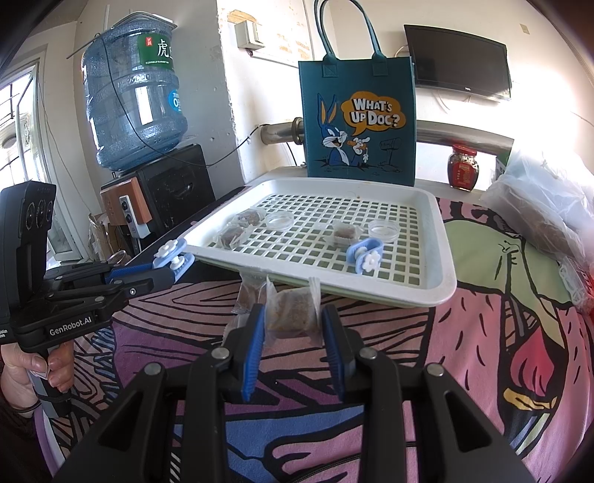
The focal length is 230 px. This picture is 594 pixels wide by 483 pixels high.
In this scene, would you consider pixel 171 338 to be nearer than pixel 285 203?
Yes

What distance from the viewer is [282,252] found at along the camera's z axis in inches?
10.26

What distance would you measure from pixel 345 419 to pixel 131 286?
0.565 ft

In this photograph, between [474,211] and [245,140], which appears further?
[245,140]

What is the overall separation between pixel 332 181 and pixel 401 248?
19.0cm

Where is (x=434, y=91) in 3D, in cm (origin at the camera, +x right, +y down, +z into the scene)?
(91.3, -104.1, 100.0)

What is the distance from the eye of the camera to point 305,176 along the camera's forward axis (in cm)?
54.9

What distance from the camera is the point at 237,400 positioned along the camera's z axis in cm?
6.4

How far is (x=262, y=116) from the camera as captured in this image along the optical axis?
1.947 feet

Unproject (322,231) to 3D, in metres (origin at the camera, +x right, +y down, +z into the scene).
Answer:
(0.036, -0.025, 0.292)

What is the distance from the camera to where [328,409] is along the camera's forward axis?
4.84 inches

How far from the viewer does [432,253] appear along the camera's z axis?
204 millimetres

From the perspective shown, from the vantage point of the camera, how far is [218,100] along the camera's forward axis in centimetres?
47.1

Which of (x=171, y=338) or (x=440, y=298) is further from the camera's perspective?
(x=171, y=338)

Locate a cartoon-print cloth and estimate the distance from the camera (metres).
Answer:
[483, 316], 0.152 metres

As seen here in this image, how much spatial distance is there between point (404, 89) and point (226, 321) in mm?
499

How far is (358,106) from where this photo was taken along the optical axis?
407 millimetres

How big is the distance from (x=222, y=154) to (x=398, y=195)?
462mm
